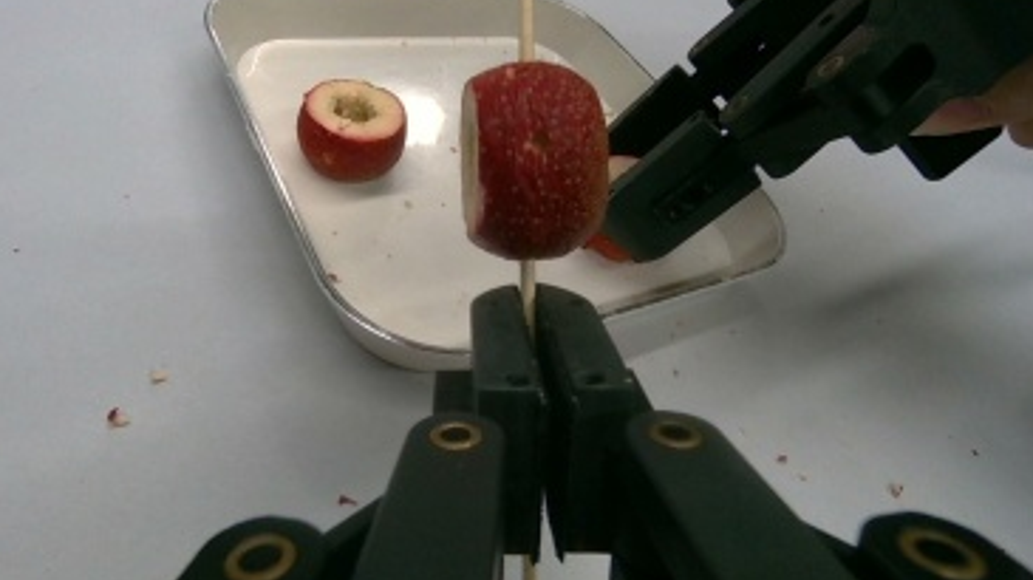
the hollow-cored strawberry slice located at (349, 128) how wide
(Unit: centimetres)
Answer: approx. 2.8cm
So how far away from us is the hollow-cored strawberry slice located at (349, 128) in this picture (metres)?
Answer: approx. 0.159m
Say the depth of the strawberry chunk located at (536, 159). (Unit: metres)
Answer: approx. 0.078m
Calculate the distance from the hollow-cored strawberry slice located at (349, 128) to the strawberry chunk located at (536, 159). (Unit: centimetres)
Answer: approx. 9.3cm
